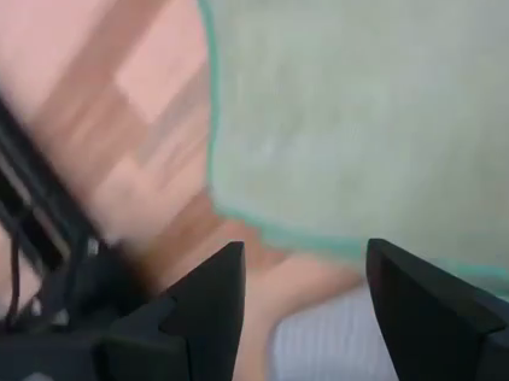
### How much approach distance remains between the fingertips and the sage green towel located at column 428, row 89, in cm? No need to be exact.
11

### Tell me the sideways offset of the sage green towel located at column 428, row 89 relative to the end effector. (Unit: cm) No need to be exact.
7 to the right

